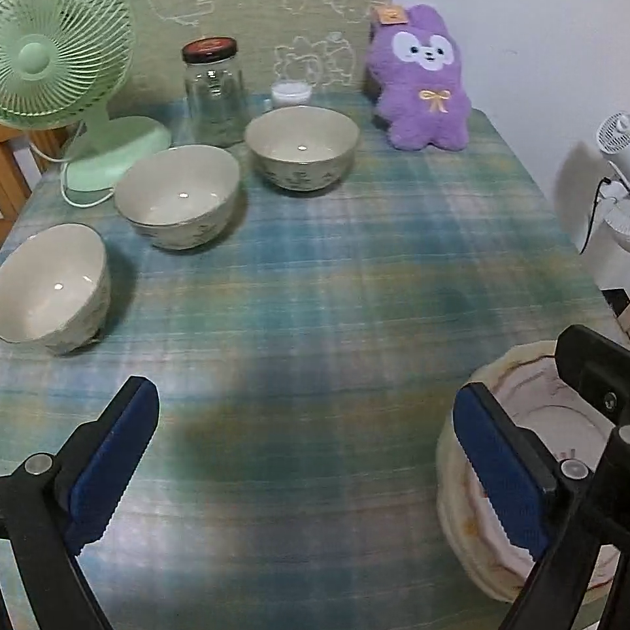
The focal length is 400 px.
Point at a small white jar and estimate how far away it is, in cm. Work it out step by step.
Pixel: (291, 94)
Edge pixels: (270, 94), (312, 94)
Size in the image = 312 − 270 = 42 px
Actual size ≈ 5.2 cm
Distance from the camera = focal length × actual size ÷ size in the image = 400 × 5.2 ÷ 42 = 49.5 cm
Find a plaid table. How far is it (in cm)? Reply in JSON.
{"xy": [364, 272], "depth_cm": 37.5}
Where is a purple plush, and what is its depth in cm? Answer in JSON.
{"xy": [420, 80], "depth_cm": 46.7}
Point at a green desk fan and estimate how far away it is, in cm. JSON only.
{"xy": [44, 44], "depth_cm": 27.9}
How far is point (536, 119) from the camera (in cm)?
63.8
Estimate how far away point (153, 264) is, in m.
0.384
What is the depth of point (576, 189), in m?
0.772
